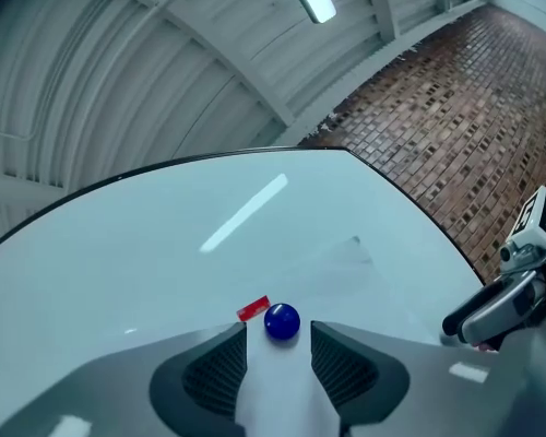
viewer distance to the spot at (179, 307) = 4.9 in.
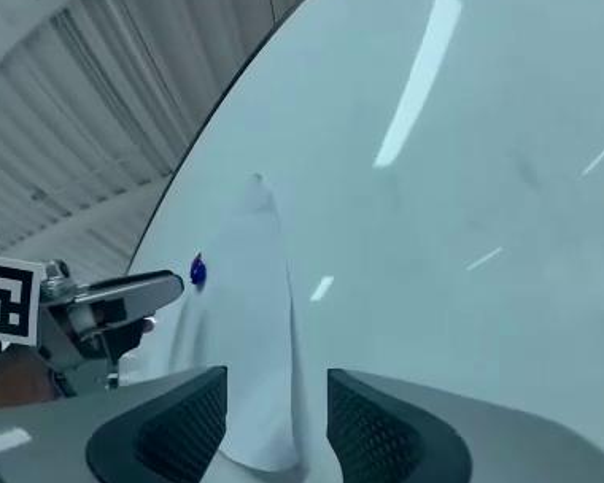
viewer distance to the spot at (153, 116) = 55.0 in.
